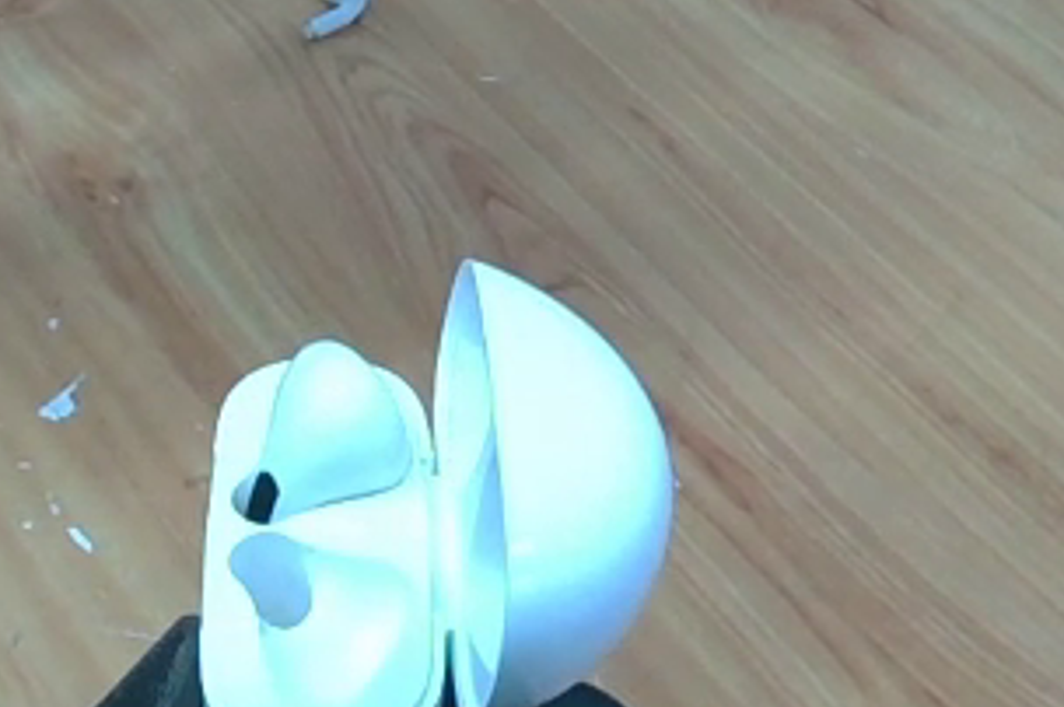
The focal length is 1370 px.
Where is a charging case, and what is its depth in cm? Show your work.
Location: (481, 582)
Edge pixels: (203, 701), (620, 360)
Size in pixels = sqrt((620 - 203)^2 + (701 - 360)^2) = 539 px
True size ≈ 4.5 cm
Distance from the camera = focal length * true size / size in pixels = 1370 * 4.5 / 539 = 11.4 cm
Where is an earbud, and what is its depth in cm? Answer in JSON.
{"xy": [341, 442], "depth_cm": 12.5}
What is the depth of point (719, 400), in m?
0.38
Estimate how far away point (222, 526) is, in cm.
12.3
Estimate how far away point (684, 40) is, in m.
0.48
